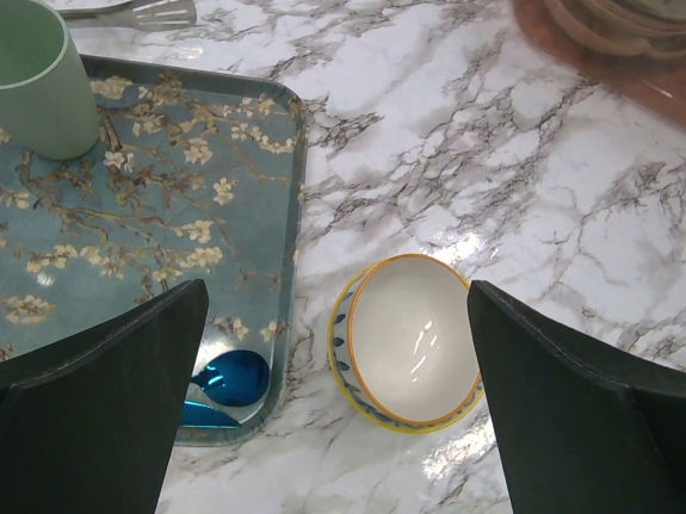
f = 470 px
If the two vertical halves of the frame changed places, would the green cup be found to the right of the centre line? yes
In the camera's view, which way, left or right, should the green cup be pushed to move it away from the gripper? left
